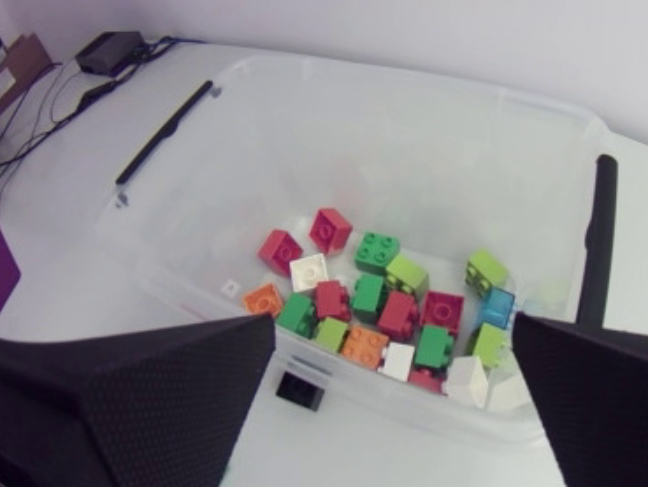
Q: Estimate, in the real 3D scene, the distance from the surface at x=157, y=50 to the black clip near x=599, y=241. (in meters) Leave out the unit.
A: 0.933
Q: quick q: the black clip near x=599, y=241 farther from cam than the binned bricks near x=381, y=301? True or false?
A: false
Q: which of the surface at x=157, y=50 and the surface at x=520, y=268 does the camera see from farther away
A: surface at x=157, y=50
Q: Checking: how far is the binned bricks near x=381, y=301 from the surface at x=259, y=449 (meters)? Leave out the unit.
A: 0.166
Q: Using depth, how far is the surface at x=520, y=268 from the surface at x=283, y=239 (meters)? Leave out the unit.
A: 0.212
Q: Work out which of the surface at x=482, y=74 and the surface at x=139, y=204 is closer to the camera.
A: surface at x=139, y=204
Q: How far from the surface at x=139, y=204 is the surface at x=492, y=199 (meters)? Leave out the unit.
A: 0.251
Q: Which is the more faraway one, the surface at x=283, y=239 or the surface at x=259, y=449?
A: surface at x=283, y=239
